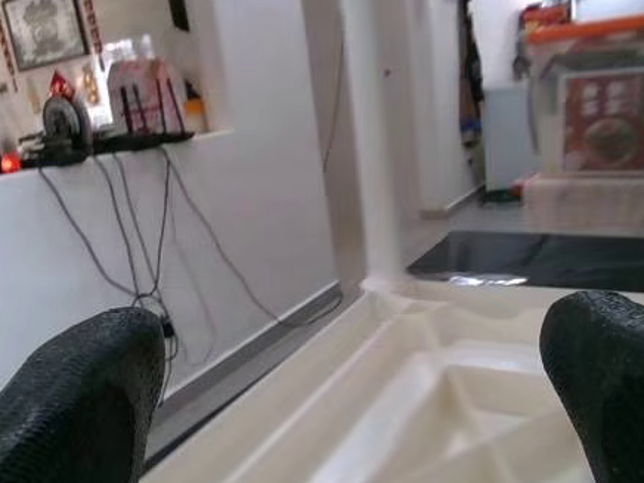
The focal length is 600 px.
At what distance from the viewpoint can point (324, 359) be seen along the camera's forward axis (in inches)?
18.84

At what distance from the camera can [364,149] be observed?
0.54 meters

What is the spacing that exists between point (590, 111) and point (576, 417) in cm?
107.5

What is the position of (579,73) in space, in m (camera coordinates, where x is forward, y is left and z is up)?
(1.038, -0.440, 0.286)

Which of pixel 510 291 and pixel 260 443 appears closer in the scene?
pixel 260 443

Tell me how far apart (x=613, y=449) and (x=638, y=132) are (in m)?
1.07

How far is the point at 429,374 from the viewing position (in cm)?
43.0

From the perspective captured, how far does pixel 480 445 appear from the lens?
0.35 meters

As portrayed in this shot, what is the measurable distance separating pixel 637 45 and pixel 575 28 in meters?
0.10

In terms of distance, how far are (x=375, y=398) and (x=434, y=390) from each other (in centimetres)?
4.9

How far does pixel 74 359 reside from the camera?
7.4 centimetres

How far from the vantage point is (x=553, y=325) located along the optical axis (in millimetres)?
99

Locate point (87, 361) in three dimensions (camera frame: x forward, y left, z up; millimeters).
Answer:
(75, 30, -15)

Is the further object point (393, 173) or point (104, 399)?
point (393, 173)

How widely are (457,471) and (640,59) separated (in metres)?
0.90

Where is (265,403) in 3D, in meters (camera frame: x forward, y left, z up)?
(0.418, 0.039, -0.115)

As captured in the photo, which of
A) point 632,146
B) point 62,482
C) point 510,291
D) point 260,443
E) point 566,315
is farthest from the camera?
point 632,146

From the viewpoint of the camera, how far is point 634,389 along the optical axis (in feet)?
0.24

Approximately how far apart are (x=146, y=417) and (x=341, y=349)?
0.42m

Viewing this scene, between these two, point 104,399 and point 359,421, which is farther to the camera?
point 359,421

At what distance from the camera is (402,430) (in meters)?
0.36

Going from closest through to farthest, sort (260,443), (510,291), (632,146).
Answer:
(260,443) → (510,291) → (632,146)

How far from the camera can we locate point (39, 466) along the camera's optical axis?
0.06 meters
